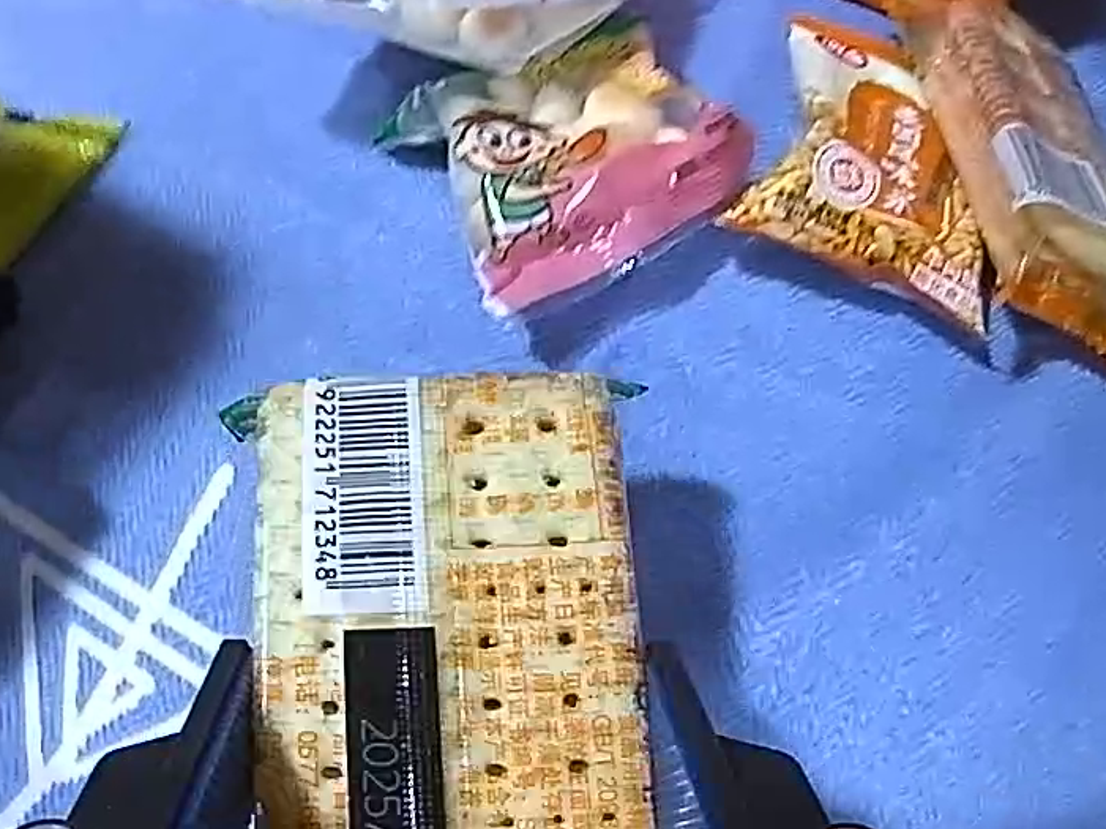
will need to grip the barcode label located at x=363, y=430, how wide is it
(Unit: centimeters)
1.5 centimetres.

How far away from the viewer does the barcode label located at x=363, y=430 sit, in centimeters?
12.5 centimetres.

